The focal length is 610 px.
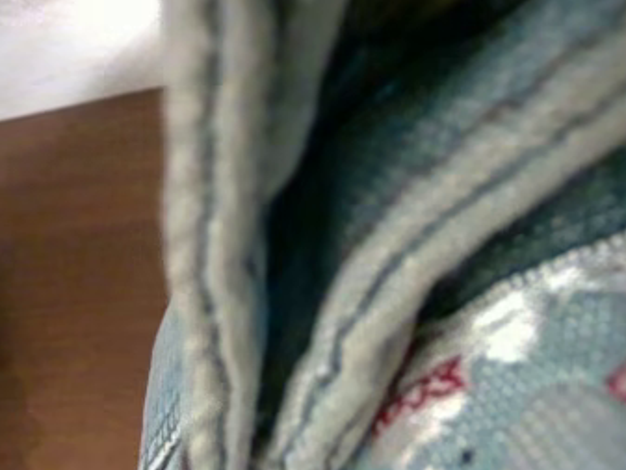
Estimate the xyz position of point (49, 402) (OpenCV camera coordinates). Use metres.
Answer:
(-0.198, 0.126, 0.463)

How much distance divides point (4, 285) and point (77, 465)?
185 mm

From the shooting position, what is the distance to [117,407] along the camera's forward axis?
44.3 centimetres

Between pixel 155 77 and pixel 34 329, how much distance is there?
0.253 m

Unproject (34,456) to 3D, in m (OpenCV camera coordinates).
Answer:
(-0.202, 0.161, 0.445)

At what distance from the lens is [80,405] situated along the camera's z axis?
45.2 cm

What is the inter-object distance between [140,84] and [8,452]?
34.1 cm

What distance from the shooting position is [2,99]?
2.016 feet

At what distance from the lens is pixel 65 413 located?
0.454m

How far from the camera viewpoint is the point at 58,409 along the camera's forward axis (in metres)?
0.457

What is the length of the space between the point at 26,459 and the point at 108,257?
16.4 cm

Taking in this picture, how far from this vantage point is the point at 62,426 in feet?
1.476

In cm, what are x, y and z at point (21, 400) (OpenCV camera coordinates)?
(-22.3, 12.7, 47.1)

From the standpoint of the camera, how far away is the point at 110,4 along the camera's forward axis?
50.8 cm

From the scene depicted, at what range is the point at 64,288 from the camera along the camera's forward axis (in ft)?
1.672

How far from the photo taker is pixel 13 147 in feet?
2.010

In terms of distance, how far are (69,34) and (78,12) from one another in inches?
1.14
